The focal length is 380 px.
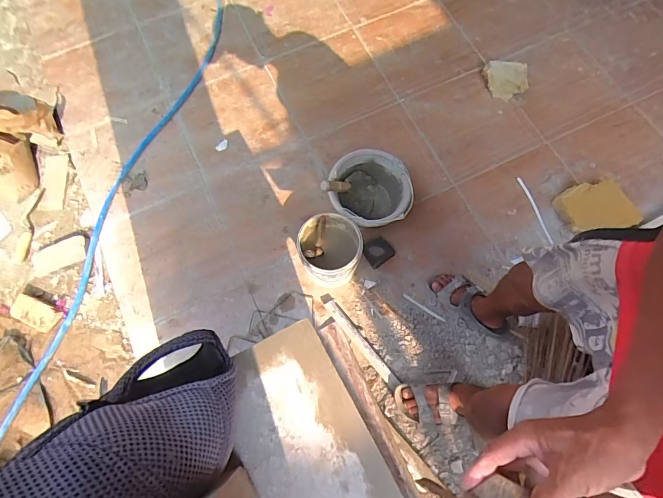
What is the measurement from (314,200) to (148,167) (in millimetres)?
568

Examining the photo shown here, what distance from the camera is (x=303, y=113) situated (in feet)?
4.368

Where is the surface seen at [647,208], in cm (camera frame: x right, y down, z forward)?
(104.8, -13.5, 127.0)

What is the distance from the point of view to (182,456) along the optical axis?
0.267 meters

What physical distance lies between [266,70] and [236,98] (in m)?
0.143

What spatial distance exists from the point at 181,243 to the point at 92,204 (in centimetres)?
33.6

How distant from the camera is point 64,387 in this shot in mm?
1103

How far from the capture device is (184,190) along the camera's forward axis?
1.261 meters

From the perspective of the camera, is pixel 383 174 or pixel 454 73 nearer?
pixel 383 174

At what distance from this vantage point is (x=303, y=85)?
4.377 feet

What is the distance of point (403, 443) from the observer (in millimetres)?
980

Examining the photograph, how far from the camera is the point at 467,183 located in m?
1.281

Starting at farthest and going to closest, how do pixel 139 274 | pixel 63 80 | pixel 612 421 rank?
1. pixel 63 80
2. pixel 139 274
3. pixel 612 421

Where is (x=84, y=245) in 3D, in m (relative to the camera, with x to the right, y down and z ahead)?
(-0.772, -0.012, 1.196)

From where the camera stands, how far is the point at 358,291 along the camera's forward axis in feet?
3.850

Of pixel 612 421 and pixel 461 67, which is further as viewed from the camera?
pixel 461 67

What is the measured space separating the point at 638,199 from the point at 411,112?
2.654ft

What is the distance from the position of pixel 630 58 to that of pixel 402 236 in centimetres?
109.8

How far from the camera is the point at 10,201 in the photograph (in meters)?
1.242

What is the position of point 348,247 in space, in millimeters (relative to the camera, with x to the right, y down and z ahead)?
(50, -4, 1145)

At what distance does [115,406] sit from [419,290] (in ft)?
3.289

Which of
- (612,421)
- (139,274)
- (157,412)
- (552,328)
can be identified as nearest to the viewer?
(157,412)

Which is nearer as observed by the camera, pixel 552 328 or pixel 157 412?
pixel 157 412
